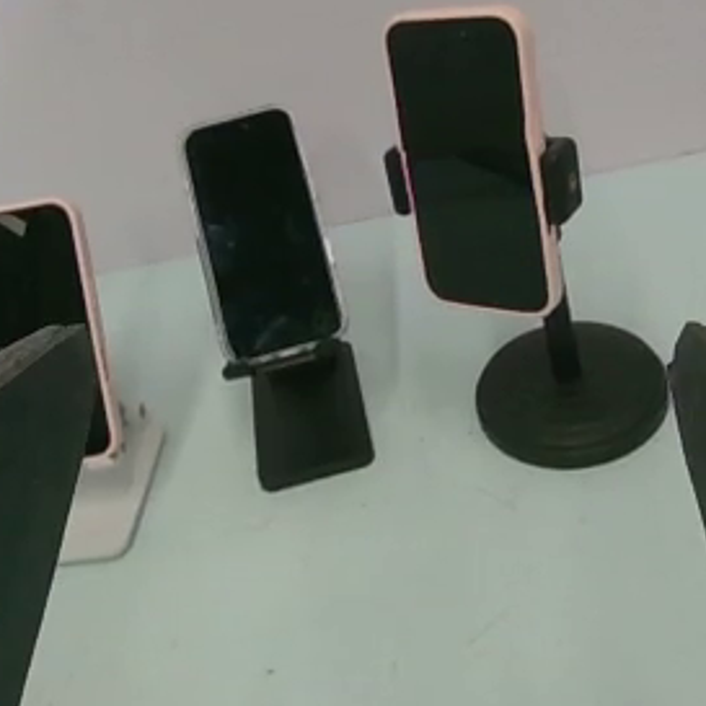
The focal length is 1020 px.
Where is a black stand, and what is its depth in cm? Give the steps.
Pixel: (309, 394)
Edge pixels: (255, 426), (363, 399)
Apparent span = sqrt((363 - 255)^2 + (426 - 399)^2) = 111 px
True span ≈ 6.9 cm
Depth = focal length * true span / apparent span = 1020 * 6.9 / 111 = 63.4 cm
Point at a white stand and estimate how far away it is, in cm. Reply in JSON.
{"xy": [107, 502], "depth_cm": 60.0}
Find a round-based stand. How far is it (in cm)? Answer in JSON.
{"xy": [544, 420], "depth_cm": 57.3}
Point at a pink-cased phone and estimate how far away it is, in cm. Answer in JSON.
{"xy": [510, 16], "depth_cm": 43.3}
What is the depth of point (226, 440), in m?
0.63
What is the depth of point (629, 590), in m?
0.48
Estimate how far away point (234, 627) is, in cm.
51.5
